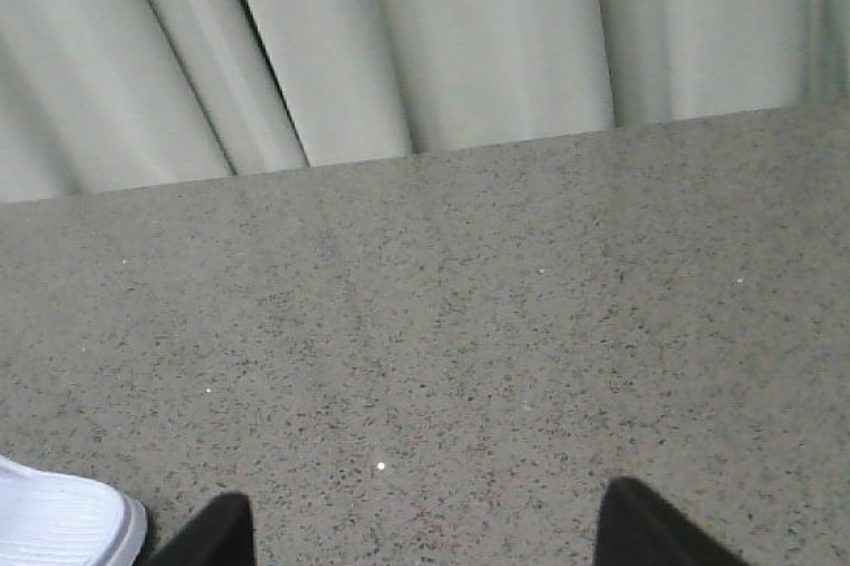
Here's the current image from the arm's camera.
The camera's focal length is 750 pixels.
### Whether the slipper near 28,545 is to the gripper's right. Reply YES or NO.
NO

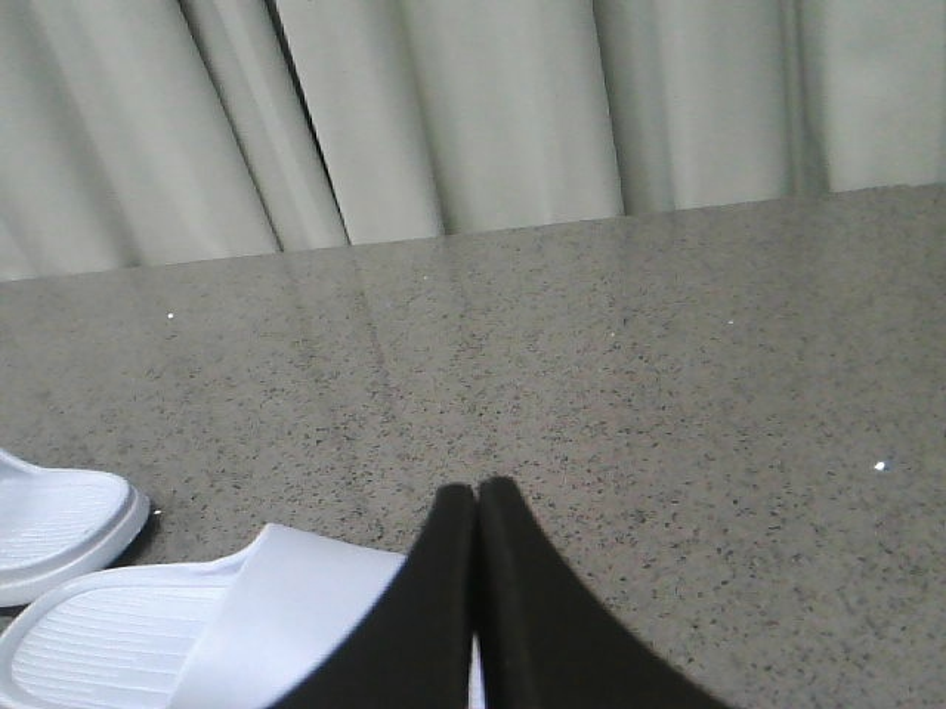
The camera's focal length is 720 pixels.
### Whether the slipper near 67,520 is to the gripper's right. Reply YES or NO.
NO

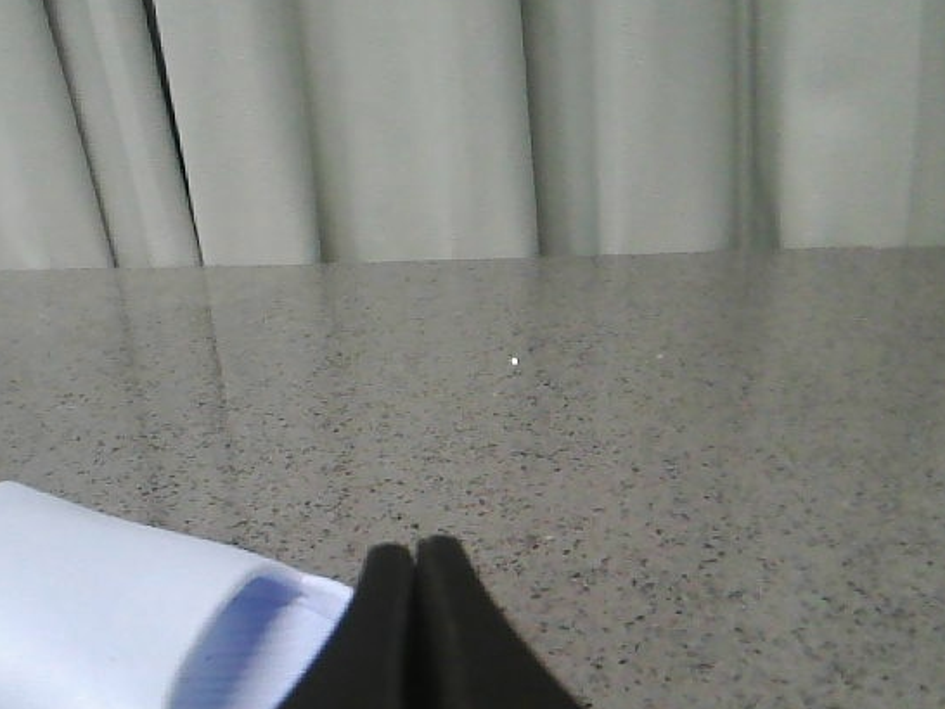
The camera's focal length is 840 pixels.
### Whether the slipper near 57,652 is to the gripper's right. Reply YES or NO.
NO

